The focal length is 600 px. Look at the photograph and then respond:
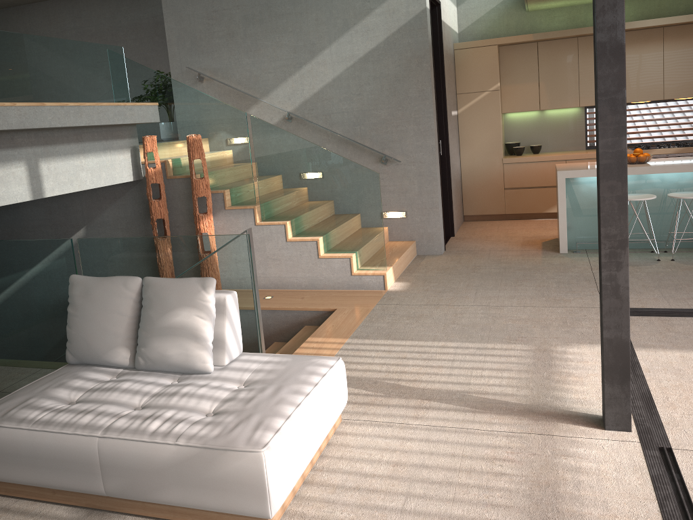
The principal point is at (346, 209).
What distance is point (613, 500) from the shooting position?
2450 millimetres

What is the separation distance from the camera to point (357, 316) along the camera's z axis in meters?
5.01

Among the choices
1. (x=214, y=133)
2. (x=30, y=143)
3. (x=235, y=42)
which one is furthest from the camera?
(x=235, y=42)

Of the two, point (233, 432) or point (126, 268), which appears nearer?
point (233, 432)

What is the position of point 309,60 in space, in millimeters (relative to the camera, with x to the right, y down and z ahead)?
(-433, -1750, 7018)

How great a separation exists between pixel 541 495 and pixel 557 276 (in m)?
3.40

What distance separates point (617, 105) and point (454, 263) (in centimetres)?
390

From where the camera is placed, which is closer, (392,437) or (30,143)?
(392,437)

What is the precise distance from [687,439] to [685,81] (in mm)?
6380

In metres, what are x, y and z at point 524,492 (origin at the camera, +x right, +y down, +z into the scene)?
(0.76, 1.21, 2.55)

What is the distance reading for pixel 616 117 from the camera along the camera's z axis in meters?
2.72

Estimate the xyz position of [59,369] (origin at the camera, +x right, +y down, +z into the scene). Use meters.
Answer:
(-1.61, 0.90, 3.37)

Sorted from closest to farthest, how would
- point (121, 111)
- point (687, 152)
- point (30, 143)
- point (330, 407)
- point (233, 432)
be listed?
point (233, 432), point (330, 407), point (30, 143), point (121, 111), point (687, 152)

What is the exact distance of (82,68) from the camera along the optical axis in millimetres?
5410

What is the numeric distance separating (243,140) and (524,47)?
4.55 meters

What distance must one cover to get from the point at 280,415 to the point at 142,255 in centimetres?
189

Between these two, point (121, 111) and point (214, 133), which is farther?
point (214, 133)

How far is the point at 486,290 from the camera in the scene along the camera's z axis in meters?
5.41

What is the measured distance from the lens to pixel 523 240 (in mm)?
7277

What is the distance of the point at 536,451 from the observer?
2.84 m

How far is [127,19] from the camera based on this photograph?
35.1ft

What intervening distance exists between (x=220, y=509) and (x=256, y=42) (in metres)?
5.78

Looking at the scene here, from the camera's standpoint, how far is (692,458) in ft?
8.91
